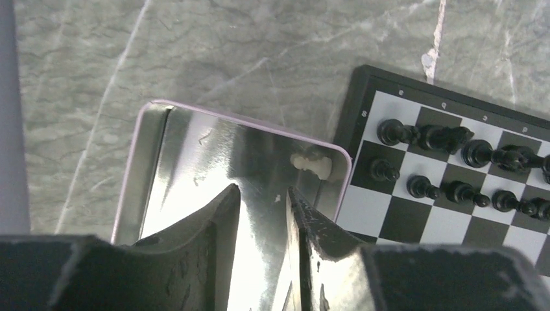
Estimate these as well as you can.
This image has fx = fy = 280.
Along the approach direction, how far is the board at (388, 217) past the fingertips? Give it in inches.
0.4in forward.

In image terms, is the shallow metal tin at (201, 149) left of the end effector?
yes

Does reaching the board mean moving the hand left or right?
Right.

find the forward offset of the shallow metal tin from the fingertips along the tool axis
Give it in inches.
1.7in from the fingertips.

